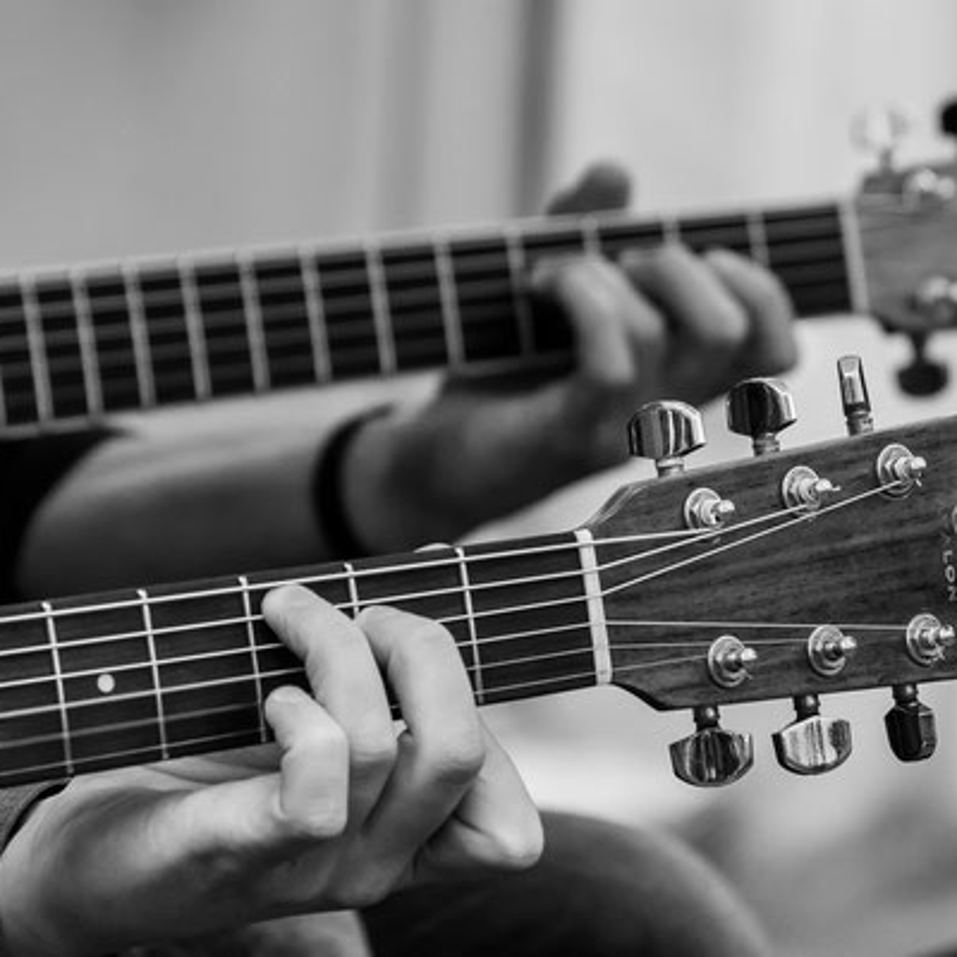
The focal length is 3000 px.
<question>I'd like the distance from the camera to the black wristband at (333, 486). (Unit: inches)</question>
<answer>47.1 in</answer>
